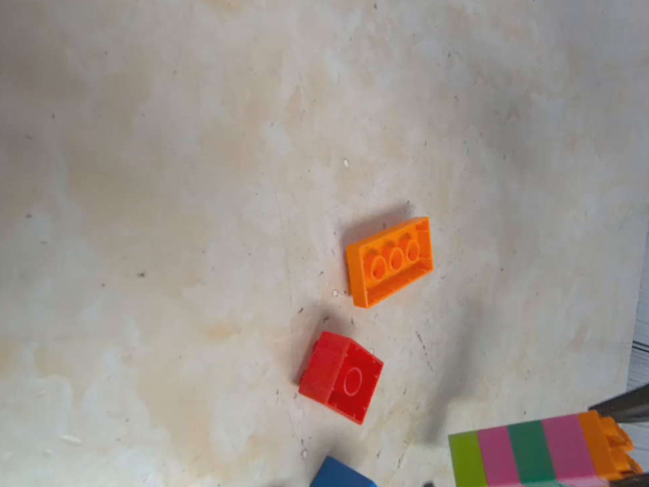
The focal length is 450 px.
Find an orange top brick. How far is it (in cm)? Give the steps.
Location: (389, 259)
Opposite edges: (379, 233), (403, 287)
Span in the image = √((403 - 379)² + (287 - 233)²) = 59 px
Physical span ≈ 3.3 cm
Depth = focal length × physical span / span in the image = 450 × 3.3 / 59 = 25.2 cm
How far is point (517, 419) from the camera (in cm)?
39.8
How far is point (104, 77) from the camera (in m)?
0.153
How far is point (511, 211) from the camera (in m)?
0.363
